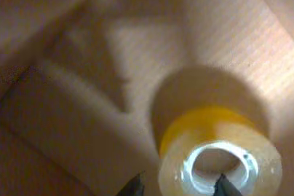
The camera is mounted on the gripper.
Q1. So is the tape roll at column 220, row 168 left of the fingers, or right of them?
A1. right

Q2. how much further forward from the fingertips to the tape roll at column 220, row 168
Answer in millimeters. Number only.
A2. 29

